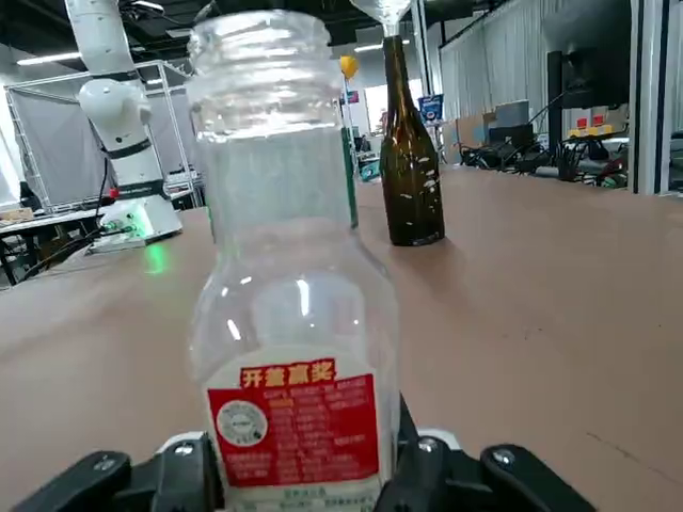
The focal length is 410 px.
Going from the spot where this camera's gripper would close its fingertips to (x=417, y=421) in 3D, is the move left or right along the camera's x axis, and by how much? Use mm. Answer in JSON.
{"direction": "right", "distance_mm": 54}

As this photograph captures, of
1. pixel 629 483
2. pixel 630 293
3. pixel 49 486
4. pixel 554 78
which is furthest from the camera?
pixel 554 78

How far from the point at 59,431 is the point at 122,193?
864 mm

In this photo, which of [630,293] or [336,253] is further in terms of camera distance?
[630,293]

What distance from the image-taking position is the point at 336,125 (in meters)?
0.108

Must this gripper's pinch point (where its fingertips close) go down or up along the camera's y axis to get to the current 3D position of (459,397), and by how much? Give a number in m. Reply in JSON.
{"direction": "down", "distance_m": 0.036}

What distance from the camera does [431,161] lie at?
0.595 meters

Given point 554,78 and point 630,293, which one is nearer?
point 630,293

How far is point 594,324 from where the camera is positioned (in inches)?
12.68

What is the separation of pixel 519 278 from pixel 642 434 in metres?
0.234

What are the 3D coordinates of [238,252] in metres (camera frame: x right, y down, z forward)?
(-0.027, -0.001, 0.107)

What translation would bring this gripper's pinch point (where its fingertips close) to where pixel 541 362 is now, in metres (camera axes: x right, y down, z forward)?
(0.147, 0.018, 0.131)

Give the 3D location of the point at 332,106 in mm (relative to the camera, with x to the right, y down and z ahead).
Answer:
(-3, -40, 108)

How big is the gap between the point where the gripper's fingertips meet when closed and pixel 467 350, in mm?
194

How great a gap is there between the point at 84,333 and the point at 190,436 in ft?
1.564

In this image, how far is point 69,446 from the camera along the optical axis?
0.285 metres

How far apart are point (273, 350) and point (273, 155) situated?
0.047 m

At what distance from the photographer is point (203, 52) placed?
0.331ft

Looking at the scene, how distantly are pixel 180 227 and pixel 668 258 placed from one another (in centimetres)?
106.4

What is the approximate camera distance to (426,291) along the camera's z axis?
0.444m

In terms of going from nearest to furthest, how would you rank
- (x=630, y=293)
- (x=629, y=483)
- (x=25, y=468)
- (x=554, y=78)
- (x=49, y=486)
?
1. (x=49, y=486)
2. (x=629, y=483)
3. (x=25, y=468)
4. (x=630, y=293)
5. (x=554, y=78)

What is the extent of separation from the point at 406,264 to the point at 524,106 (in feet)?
4.025

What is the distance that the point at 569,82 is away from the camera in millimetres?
1311

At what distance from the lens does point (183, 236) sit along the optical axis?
1074 millimetres

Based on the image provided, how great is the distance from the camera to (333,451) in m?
0.104

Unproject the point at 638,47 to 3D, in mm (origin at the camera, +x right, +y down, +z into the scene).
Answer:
(433, -309, 601)

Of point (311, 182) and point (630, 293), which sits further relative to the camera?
point (630, 293)
